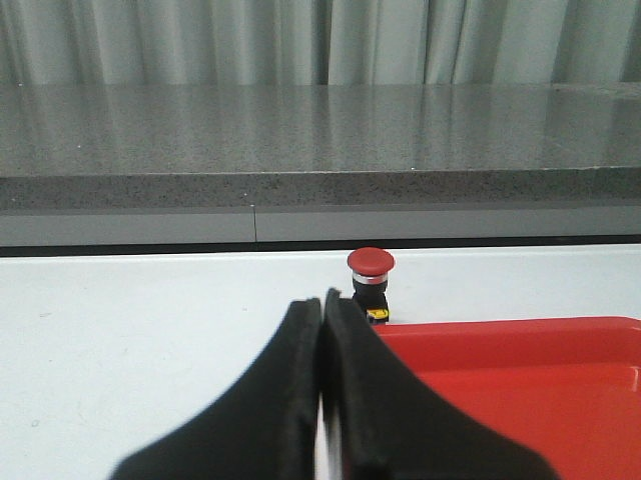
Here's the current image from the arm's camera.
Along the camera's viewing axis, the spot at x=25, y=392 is 14.5 in out.
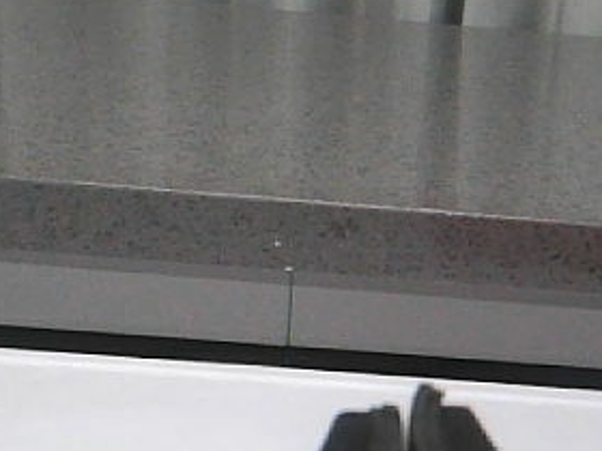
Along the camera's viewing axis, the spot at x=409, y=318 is 22.5 in out.
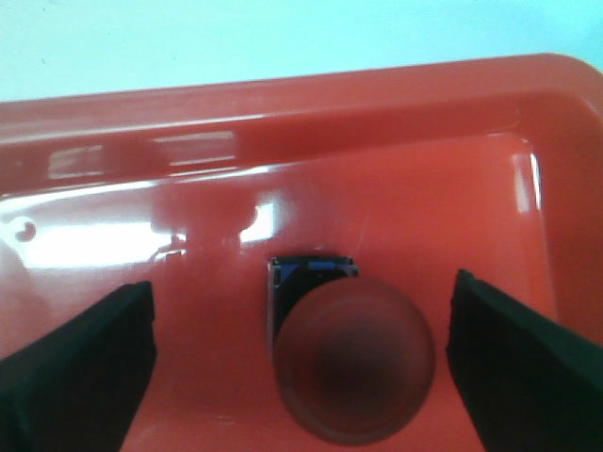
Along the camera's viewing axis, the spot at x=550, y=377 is 3.0 in out.
